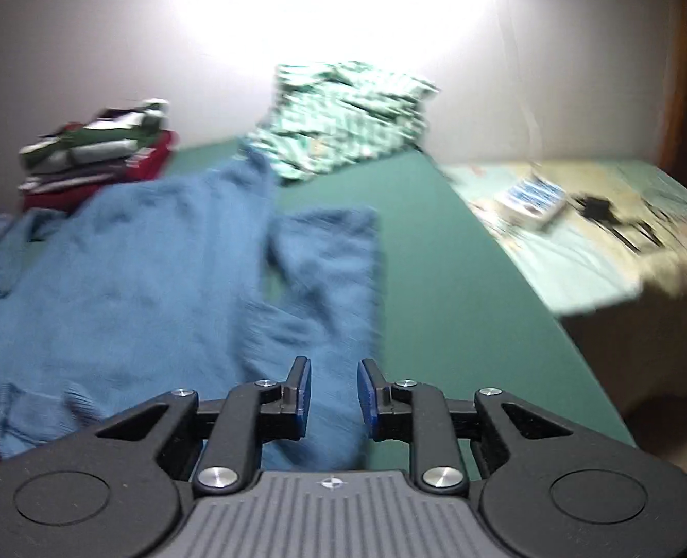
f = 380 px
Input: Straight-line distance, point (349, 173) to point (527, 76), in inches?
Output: approx. 22.1 inches
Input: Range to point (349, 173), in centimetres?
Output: approx. 51.4 centimetres
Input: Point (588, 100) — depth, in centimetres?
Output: approx. 76.2 centimetres
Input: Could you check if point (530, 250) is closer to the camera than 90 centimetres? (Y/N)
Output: Y
